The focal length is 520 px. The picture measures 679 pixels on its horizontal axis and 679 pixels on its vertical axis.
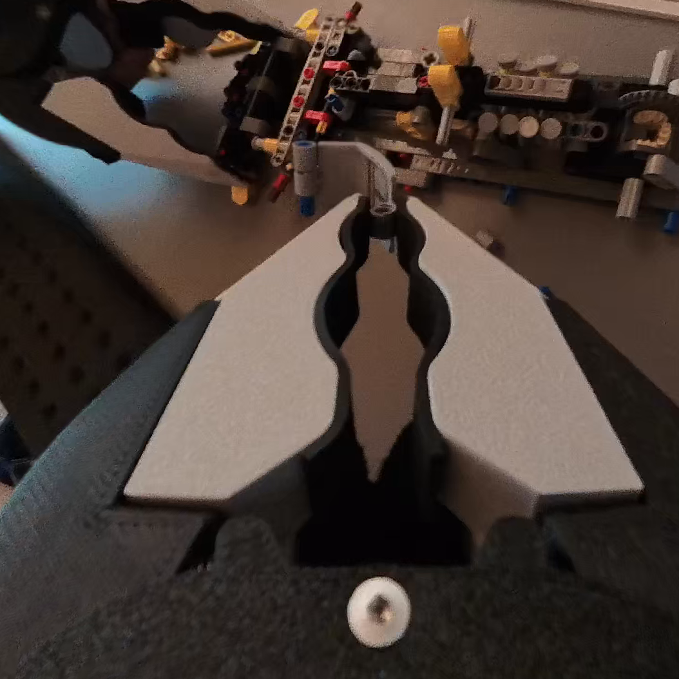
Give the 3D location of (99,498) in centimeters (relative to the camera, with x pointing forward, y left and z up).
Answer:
(7.1, 2.9, -1.8)

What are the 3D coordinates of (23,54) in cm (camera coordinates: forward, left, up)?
(23.5, 14.4, 13.3)

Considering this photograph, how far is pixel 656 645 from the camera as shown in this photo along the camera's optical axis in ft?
0.164

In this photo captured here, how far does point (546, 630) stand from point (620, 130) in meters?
0.191

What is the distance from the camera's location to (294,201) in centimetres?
27.5

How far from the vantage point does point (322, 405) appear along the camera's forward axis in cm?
7.8

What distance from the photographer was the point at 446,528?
0.215m

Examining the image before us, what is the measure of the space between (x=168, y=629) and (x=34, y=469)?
0.032 metres

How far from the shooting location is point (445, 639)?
0.052 metres

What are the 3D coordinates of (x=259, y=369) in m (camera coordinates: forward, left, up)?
(0.085, 0.012, -0.003)

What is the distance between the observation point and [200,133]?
0.316m

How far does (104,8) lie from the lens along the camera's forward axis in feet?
0.844

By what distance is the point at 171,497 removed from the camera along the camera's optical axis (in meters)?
0.070

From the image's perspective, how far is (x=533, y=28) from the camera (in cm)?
22.4
